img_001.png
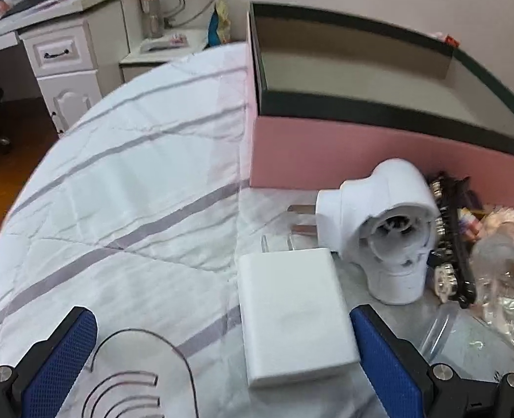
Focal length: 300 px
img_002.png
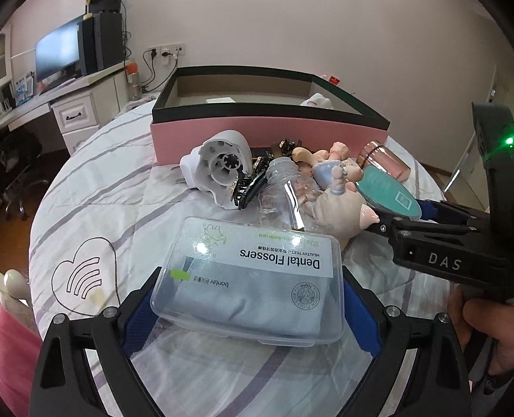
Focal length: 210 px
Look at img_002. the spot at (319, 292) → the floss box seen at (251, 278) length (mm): 32
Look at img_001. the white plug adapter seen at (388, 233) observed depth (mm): 137
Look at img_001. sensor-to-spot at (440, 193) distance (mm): 140
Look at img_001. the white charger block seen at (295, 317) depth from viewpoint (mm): 102
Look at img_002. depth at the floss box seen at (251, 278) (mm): 87
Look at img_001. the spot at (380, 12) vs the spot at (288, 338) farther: spot at (380, 12)
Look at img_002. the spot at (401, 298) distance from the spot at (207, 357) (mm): 138
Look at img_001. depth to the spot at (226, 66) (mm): 277
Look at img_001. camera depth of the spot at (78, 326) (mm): 85
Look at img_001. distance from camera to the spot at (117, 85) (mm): 999
